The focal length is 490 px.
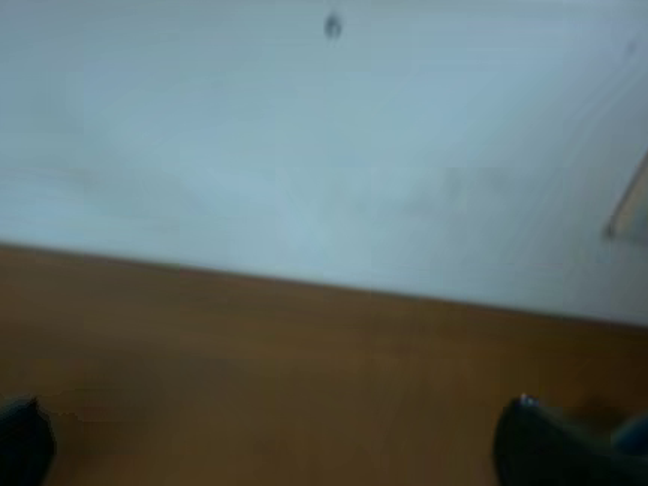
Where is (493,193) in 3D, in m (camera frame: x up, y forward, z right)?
(0.057, 0.583, 0.193)

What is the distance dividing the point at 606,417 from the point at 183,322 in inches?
19.01

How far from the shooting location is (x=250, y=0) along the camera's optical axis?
0.471 m

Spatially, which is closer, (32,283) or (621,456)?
(621,456)

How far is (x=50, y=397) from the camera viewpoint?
47.8 centimetres

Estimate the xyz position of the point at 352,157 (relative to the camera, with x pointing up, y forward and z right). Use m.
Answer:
(0.098, 0.565, 0.031)

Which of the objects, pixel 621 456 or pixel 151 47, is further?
pixel 151 47

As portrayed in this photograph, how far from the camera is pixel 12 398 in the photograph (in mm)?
470

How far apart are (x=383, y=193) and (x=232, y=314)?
239mm

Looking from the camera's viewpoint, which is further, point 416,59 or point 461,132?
point 461,132

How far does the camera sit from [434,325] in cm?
63.1

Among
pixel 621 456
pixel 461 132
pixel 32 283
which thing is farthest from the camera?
pixel 32 283

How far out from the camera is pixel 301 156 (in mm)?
567

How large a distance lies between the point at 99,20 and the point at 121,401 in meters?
0.401

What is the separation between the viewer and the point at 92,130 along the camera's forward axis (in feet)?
1.841

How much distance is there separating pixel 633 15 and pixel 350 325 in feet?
1.380

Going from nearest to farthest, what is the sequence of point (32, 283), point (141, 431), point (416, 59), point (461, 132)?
point (141, 431) → point (416, 59) → point (461, 132) → point (32, 283)

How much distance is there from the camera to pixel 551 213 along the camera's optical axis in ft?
1.948

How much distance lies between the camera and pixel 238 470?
445mm

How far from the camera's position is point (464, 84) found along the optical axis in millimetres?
510

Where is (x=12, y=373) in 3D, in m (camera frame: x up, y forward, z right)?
(-0.142, 0.492, -0.339)

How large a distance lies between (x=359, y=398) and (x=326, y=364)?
55 mm

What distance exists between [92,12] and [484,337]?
58.4cm
